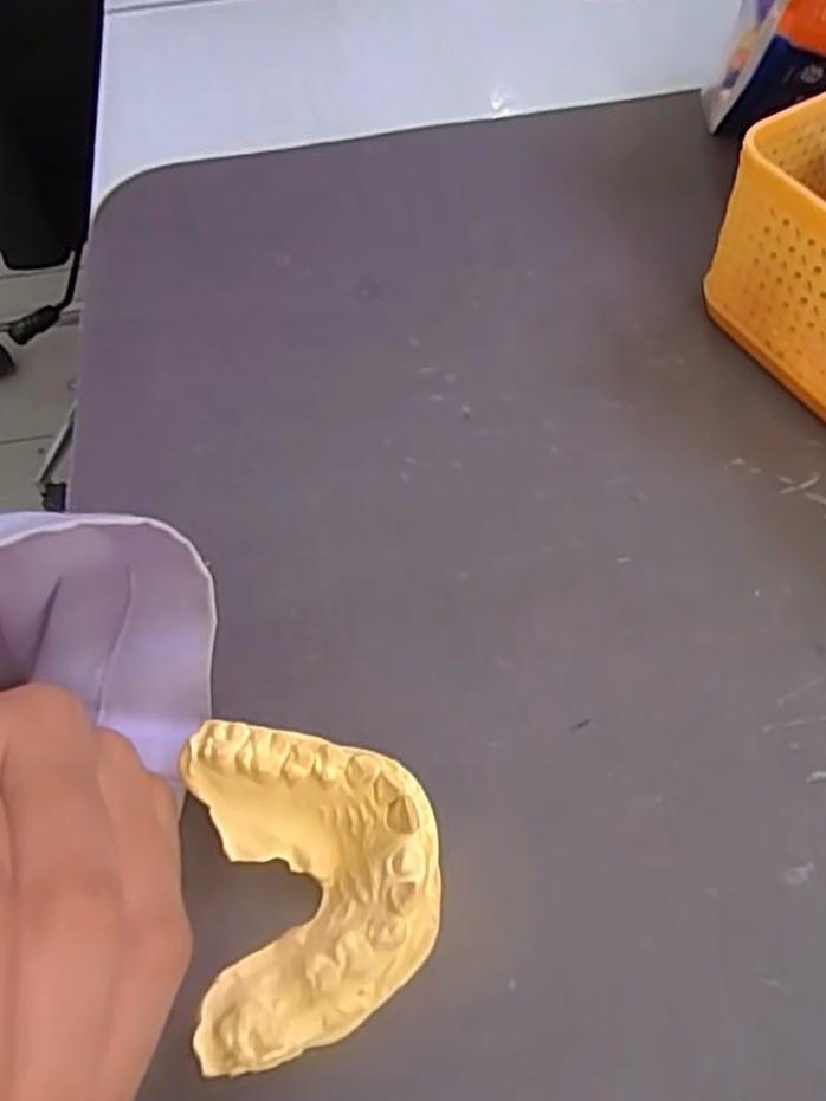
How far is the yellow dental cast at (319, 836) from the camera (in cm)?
18.2
